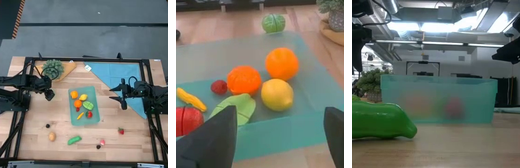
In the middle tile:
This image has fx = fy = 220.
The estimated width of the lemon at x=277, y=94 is 1.7in.
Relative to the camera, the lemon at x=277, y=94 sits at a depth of 11.7in.
